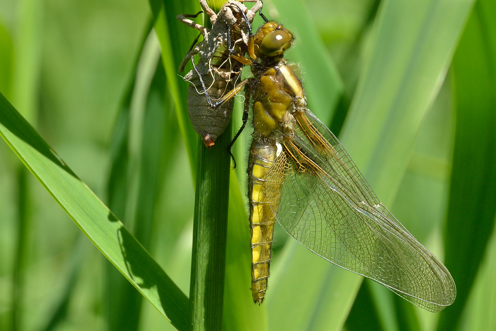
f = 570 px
The nymph exoskeleton lies at roughly 0.081 meters from the camera.
Along the camera's viewing axis, the spot at pixel x=269, y=177 is 0.096 meters out.
The Euclidean distance from the spot at pixel x=269, y=177 to the nymph exoskeleton at x=217, y=63 measures 0.024 meters.
Looking through the camera, the spot at pixel x=381, y=190 is about 0.096 meters away.
In the real scene, the spot at pixel x=292, y=82 and the spot at pixel x=381, y=190 are separated by 0.024 meters, point to point.
Of the pair the spot at pixel x=292, y=82 and the spot at pixel x=195, y=102, the one farther out is the spot at pixel x=292, y=82.
